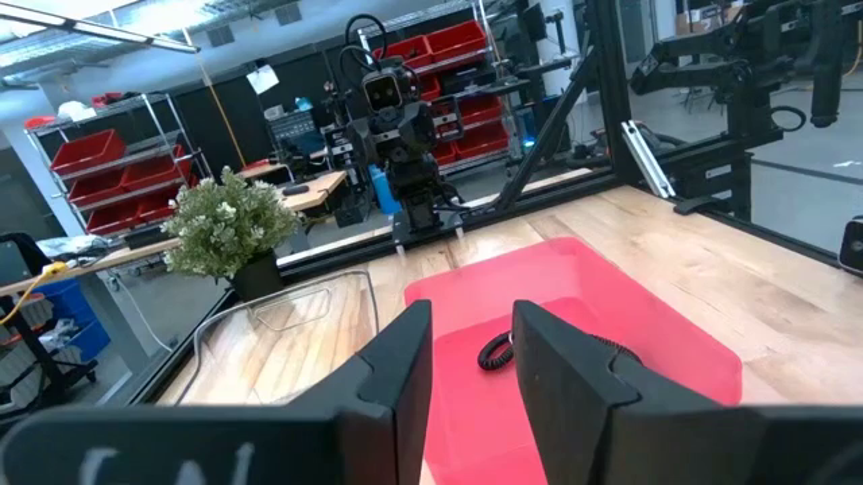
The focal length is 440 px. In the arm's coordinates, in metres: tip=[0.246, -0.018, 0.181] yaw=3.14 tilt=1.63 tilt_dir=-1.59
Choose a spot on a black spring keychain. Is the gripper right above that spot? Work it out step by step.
Black spring keychain: at (490, 363)
Where the gripper would land: below the picture
Offset right in the picture ≈ -0.007 m
Offset up in the picture ≈ 0.261 m
Picture right, in the arm's axes = (cos(yaw), sin(yaw)) = (cos(3.14), sin(3.14)) = (-1.000, 0.002)
Picture up, in the arm's axes = (-sin(yaw), cos(yaw)) = (-0.002, -1.000)
Move = offset right · picture right + offset up · picture up = -0.007 · (-1.000, 0.002) + 0.261 · (-0.002, -1.000) = (0.006, -0.261) m
Goal = tip + move = (0.246, -0.018) + (0.006, -0.261) = (0.252, -0.279) m
Distance to move = √(0.006² + (-0.261)²) = 0.261 m
Lined up (within 0.02 m)? 0.261 ≥ 0.02, so no
